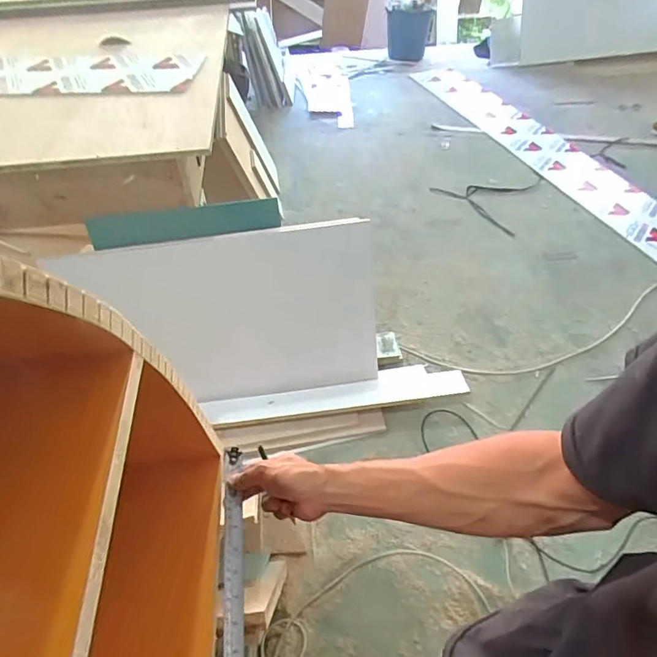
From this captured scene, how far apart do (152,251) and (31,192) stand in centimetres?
33.8

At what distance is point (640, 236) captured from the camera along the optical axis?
2.15 metres

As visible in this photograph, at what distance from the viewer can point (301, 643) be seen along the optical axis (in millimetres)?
1187

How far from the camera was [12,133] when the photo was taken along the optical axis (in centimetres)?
139.8

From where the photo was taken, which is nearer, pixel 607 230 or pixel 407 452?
pixel 407 452

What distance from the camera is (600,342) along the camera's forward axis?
1.78 m

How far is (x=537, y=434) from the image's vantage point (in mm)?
411

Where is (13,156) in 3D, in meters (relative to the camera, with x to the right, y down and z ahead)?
(-0.895, -0.489, 1.379)

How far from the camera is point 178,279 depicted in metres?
1.62

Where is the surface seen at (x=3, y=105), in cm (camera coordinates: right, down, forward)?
(-99.0, -68.0, 147.9)

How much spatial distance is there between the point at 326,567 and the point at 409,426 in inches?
20.44

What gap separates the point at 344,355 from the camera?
78.73 inches

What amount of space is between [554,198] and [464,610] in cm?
190.7

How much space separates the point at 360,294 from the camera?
6.645 ft

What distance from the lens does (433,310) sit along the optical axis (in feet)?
6.43

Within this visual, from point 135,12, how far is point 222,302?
1376mm

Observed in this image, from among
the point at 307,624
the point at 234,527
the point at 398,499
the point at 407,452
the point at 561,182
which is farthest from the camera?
the point at 561,182

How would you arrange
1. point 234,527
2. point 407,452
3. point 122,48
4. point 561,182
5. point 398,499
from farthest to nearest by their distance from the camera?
point 561,182
point 122,48
point 407,452
point 234,527
point 398,499

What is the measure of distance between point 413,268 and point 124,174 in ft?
4.09

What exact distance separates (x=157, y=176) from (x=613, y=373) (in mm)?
1616

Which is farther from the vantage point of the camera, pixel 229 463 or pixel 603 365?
pixel 603 365

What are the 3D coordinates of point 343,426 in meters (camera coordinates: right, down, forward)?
(0.049, 0.317, 1.572)

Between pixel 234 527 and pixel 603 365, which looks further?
pixel 603 365
